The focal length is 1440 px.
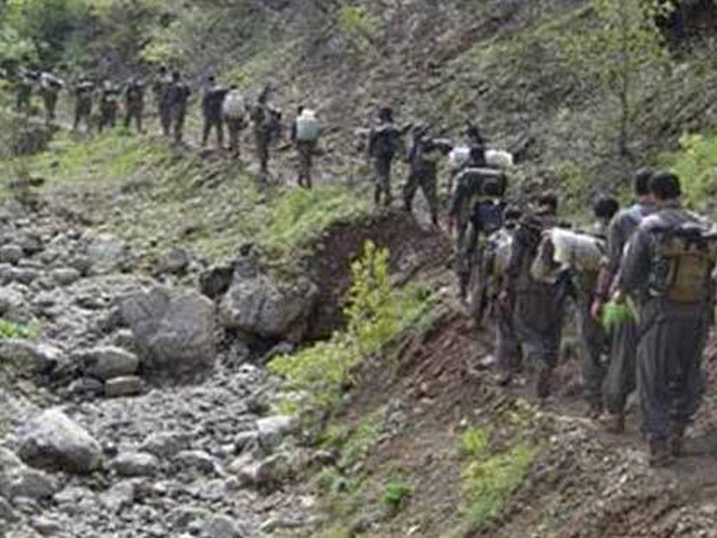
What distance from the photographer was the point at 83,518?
41.0 ft

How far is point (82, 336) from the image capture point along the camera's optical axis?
18608 mm

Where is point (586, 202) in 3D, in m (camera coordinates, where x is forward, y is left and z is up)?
(16.77, -2.66, 0.77)

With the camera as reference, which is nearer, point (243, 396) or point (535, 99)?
point (243, 396)

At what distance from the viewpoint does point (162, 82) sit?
101ft

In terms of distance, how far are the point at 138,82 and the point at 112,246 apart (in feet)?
40.4

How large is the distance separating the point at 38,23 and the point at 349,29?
19.5 metres

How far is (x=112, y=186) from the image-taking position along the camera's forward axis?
89.5ft

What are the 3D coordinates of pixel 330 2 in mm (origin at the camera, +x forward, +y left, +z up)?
(33328, 637, 6156)

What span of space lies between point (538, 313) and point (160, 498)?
4077mm

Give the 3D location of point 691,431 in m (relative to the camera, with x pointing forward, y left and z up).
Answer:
(9.48, -2.19, -1.07)

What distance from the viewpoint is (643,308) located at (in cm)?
871

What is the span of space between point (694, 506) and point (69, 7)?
130 ft

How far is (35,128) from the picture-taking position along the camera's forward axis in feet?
110

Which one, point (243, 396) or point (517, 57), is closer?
point (243, 396)

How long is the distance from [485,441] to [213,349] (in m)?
6.98

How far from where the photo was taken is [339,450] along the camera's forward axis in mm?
13591

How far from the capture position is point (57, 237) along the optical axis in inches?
945

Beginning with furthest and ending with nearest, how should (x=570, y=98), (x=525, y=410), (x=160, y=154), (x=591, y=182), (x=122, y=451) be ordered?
(x=160, y=154), (x=570, y=98), (x=591, y=182), (x=122, y=451), (x=525, y=410)

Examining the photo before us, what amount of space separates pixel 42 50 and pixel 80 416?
3131 centimetres

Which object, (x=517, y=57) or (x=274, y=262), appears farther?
(x=517, y=57)

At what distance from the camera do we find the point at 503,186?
44.9 feet

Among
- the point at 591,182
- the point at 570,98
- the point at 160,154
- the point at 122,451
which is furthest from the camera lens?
the point at 160,154
